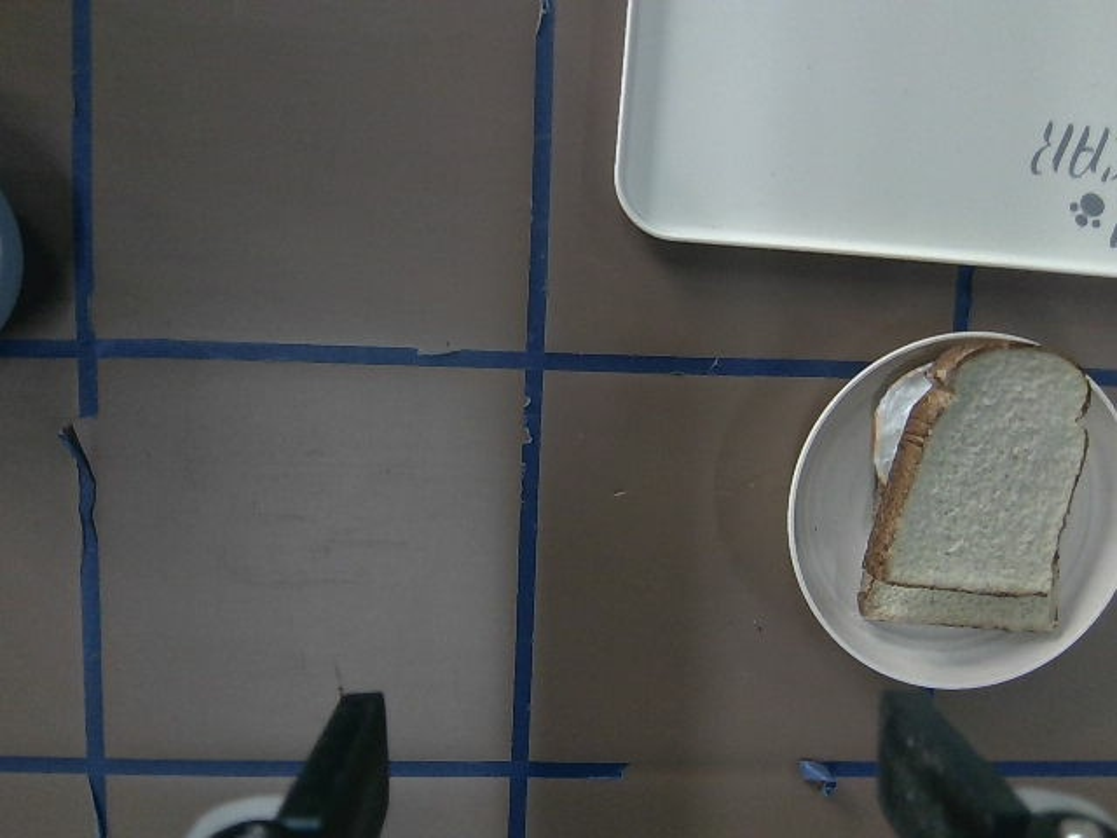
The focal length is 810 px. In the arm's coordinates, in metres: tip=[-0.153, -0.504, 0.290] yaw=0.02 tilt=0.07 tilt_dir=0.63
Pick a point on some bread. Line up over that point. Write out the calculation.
Bread: pixel (986, 463)
Where the gripper would land: (558, 488)
Error right in the picture ≈ 0.221 m
Error up in the picture ≈ 0.013 m
Picture right, in the arm's axes = (cos(yaw), sin(yaw)) = (cos(0.02), sin(0.02)) = (1.000, 0.020)
Picture up, in the arm's axes = (-sin(yaw), cos(yaw)) = (-0.020, 1.000)
Move = error right · picture right + error up · picture up = 0.221 · (1.000, 0.020) + 0.013 · (-0.020, 1.000) = (0.221, 0.017) m
Goal = tip + move = (-0.153, -0.504) + (0.221, 0.017) = (0.068, -0.487) m
Length of the move = √(0.221² + 0.017²) = 0.222 m
Already lined up (within 0.02 m)? 0.222 ≥ 0.02, so no
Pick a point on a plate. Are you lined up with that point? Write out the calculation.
Plate: pixel (831, 484)
Where the gripper would land: (558, 488)
Error right in the picture ≈ 0.155 m
Error up in the picture ≈ -0.002 m
Picture right, in the arm's axes = (cos(yaw), sin(yaw)) = (cos(0.02), sin(0.02)) = (1.000, 0.020)
Picture up, in the arm's axes = (-sin(yaw), cos(yaw)) = (-0.020, 1.000)
Move = error right · picture right + error up · picture up = 0.155 · (1.000, 0.020) + (-0.002) · (-0.020, 1.000) = (0.155, 0.001) m
Goal = tip + move = (-0.153, -0.504) + (0.155, 0.001) = (0.002, -0.503) m
Length of the move = √(0.155² + 0.001²) = 0.155 m
Lined up (within 0.02 m)? 0.155 ≥ 0.02, so no
